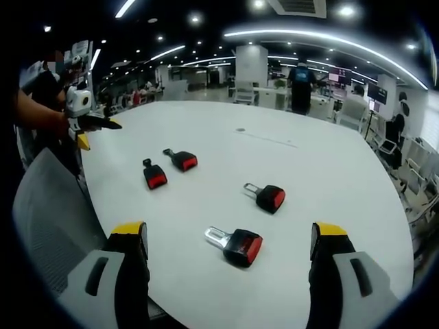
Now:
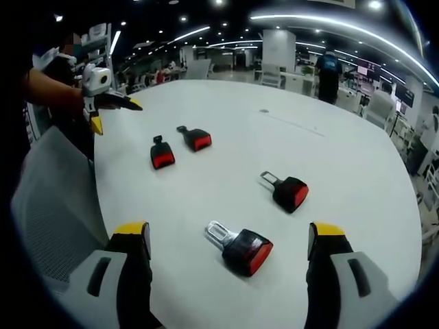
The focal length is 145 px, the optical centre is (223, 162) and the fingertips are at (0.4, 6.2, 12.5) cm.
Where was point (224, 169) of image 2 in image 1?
[212, 185]
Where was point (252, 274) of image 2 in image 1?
[250, 264]
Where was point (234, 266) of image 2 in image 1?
[234, 260]
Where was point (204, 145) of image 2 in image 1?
[191, 166]
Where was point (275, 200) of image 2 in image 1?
[258, 205]
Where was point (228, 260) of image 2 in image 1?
[228, 255]
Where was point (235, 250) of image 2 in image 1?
[233, 246]
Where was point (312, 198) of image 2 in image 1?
[290, 200]
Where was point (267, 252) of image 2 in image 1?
[259, 244]
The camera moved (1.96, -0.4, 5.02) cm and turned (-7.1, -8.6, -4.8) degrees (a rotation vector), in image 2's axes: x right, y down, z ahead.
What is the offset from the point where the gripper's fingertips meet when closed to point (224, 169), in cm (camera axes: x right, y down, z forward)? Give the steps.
Same point in image 1: (212, 185)
Lens distortion: small
Corrected for the turn = (212, 185) rotated by (7.1, 8.6, 4.8) degrees = (233, 167)
Shift in x = 233 - 224 = 9 px, too small to triangulate
Depth ≈ 30.3 cm
Right of the camera = (x - centre x) · depth / focal length = (224 - 223) · 30.3 / 145 = 0.2 cm
Down from the camera = (y - centre y) · depth / focal length = (169 - 162) · 30.3 / 145 = 1.5 cm
From the fingertips = (right, down, depth) - fingertips = (0.2, 1.5, 30.3) - (0.4, 6.2, 12.5) = (-0.2, -4.7, 17.8) cm
Would closing now pinch that exact spot? no
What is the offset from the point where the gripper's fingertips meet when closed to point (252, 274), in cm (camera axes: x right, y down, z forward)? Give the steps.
Same point in image 1: (250, 264)
Lens distortion: too large to triangulate
Depth ≈ 13.4 cm
Right of the camera ≈ 3.5 cm
Down from the camera ≈ 13.6 cm
From the fingertips = (right, down, depth) - fingertips = (3.5, 13.6, 13.4) - (0.4, 6.2, 12.5) = (3.1, 7.4, 0.9) cm
Would closing now pinch that exact spot? no
